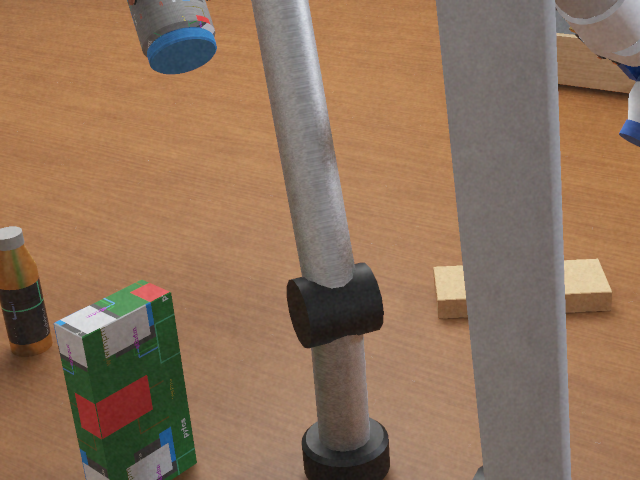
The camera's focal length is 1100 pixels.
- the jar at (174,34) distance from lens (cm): 118
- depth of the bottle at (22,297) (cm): 114
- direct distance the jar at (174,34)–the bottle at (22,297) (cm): 32
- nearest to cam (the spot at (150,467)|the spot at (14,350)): spot at (150,467)
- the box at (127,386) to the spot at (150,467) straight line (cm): 9
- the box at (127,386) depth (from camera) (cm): 89
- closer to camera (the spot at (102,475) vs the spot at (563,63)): spot at (102,475)
